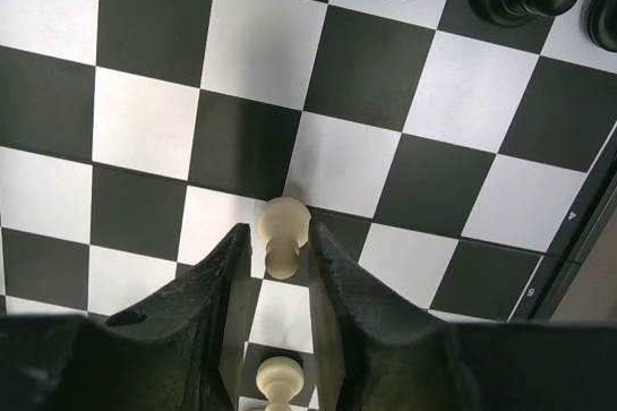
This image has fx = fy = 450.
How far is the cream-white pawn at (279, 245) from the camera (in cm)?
16.1
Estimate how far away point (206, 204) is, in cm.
16.8
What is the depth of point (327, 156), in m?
0.16
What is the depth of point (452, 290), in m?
0.18
